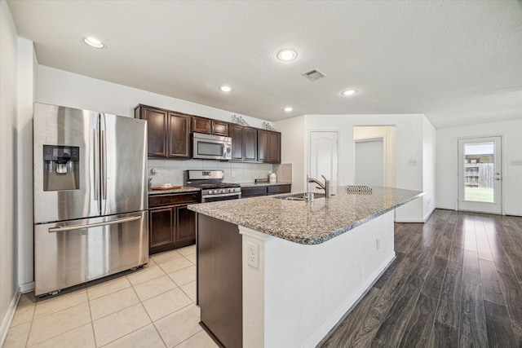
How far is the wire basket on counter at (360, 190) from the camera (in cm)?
251.2
